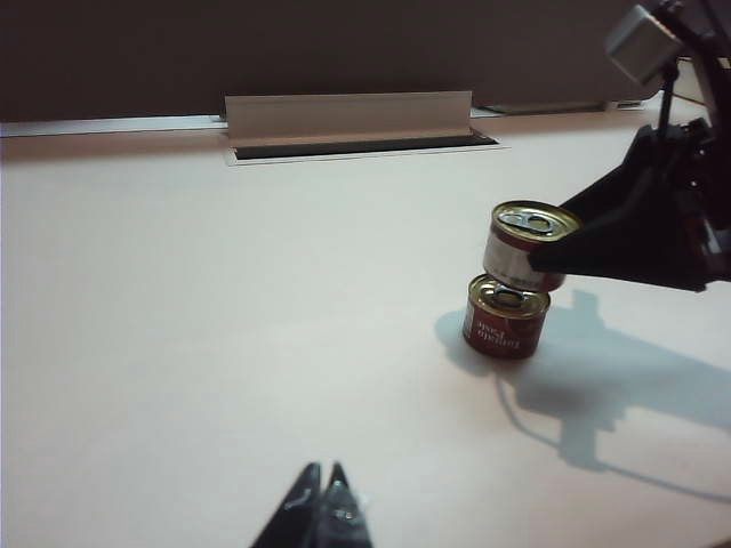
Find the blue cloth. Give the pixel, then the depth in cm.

blue cloth not found

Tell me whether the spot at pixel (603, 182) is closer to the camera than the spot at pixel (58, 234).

yep

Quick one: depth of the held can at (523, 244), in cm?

31 centimeters

